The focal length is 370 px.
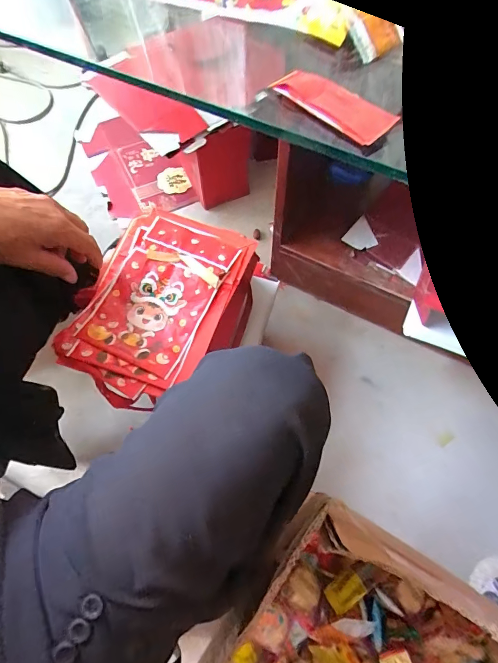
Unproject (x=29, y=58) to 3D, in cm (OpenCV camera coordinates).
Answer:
(-60.8, -75.7, 101.9)

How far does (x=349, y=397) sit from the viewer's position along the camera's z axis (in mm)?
692

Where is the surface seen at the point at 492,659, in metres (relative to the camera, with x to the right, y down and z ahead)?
(0.280, 0.378, 0.423)

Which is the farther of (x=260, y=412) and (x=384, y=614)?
(x=384, y=614)

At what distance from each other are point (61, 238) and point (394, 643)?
56.6 centimetres

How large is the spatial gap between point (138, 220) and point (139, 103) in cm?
45.5

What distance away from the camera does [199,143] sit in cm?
69.9

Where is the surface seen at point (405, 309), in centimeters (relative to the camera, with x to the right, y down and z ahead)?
(27.8, -3.9, 65.3)

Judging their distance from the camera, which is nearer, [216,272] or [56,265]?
[56,265]

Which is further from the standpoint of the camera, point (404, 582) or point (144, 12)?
point (144, 12)

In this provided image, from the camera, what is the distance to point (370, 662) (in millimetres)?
426

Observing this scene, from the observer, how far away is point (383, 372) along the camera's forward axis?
70.6 cm

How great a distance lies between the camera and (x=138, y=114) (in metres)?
0.926

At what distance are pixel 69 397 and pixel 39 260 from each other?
0.409 metres

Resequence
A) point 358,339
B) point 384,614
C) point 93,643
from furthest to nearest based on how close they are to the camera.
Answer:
point 358,339 > point 384,614 > point 93,643

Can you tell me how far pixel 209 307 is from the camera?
52.5 cm

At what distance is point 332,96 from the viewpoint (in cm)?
30.4

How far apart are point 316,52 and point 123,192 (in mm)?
762

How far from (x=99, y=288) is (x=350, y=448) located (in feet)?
1.643

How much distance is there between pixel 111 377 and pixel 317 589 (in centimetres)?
35.7

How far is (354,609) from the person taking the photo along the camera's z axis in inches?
16.12

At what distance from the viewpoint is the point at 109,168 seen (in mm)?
981

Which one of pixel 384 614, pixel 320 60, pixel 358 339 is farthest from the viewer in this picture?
pixel 358 339
